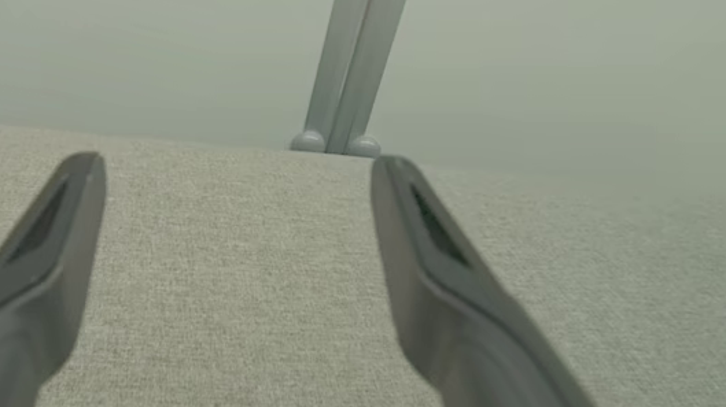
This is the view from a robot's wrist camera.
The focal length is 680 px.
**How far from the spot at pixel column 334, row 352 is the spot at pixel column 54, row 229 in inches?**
8.5

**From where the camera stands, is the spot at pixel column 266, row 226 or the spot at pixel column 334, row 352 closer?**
spot at pixel column 334, row 352

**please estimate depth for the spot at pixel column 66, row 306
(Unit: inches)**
3.2

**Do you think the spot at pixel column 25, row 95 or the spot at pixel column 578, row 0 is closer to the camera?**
spot at pixel column 25, row 95

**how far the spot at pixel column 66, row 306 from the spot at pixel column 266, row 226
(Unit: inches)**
10.9

